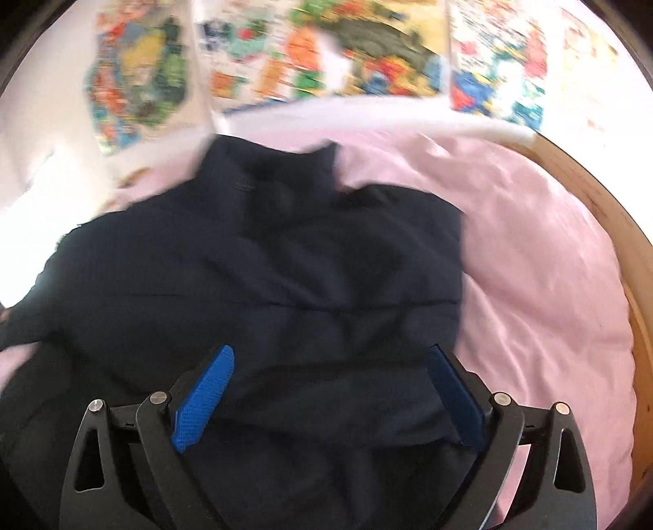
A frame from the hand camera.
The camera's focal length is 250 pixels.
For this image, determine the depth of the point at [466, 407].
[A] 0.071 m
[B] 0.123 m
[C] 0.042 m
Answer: [A]
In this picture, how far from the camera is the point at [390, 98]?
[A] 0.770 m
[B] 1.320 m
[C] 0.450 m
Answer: [C]
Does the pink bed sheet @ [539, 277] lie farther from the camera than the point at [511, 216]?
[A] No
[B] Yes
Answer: [A]
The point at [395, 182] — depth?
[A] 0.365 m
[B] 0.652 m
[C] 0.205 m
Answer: [A]
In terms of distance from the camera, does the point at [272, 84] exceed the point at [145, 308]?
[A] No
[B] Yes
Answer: [B]
